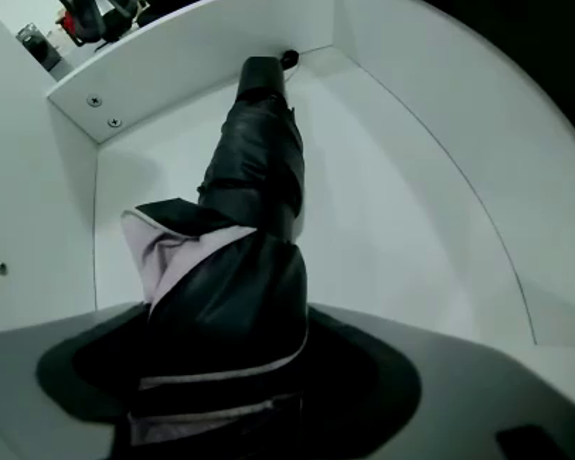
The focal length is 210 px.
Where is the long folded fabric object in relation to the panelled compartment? The folded fabric object is in the compartment.
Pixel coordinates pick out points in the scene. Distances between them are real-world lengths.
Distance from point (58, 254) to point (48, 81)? ~17.5 cm
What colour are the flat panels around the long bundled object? The panels are white.
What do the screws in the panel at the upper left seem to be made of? The screws seem to be made of metal.
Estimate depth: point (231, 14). ~11.7 cm
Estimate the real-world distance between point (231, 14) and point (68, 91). ~16.3 cm
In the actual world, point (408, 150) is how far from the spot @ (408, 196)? ~3.4 cm
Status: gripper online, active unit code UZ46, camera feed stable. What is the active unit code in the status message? UZ46
